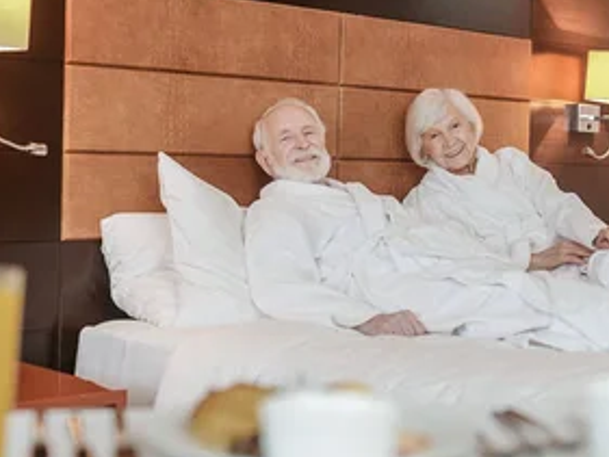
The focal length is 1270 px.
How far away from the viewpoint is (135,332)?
10.6ft

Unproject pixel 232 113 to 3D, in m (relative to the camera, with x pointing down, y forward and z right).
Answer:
(-0.33, 3.71, -0.21)

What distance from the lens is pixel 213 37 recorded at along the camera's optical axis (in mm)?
3666

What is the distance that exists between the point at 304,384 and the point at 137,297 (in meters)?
2.28

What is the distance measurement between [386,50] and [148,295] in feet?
4.40

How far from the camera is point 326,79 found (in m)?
3.99

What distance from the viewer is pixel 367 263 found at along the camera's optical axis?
3.43 metres

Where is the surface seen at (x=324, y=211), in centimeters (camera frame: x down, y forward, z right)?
(-5, 354, 5)

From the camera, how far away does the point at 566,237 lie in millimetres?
4029

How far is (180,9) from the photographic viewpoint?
3.58 m

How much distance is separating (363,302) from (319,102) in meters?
0.84

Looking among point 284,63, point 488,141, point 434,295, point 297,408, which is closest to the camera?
point 297,408

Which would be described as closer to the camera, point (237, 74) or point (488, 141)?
point (237, 74)

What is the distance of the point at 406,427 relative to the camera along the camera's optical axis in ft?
3.87

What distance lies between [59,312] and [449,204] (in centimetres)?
128

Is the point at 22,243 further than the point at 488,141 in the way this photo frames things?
No

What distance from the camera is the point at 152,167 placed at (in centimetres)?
352

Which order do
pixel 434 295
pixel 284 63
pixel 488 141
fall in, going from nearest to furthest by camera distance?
pixel 434 295 → pixel 284 63 → pixel 488 141

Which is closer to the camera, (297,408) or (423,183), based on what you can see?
(297,408)

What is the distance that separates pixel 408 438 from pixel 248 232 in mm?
2330

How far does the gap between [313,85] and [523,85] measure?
1.11 m

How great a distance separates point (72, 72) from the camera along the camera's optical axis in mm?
3346

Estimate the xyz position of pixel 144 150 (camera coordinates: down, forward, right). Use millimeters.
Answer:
(-214, 3501, -438)
